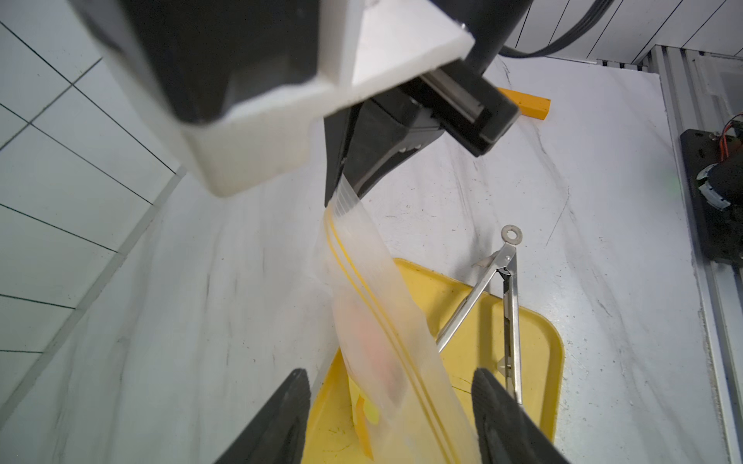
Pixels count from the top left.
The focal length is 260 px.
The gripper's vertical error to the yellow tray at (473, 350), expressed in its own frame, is 14.6 cm down.
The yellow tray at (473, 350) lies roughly 22.2 cm from the fingertips.
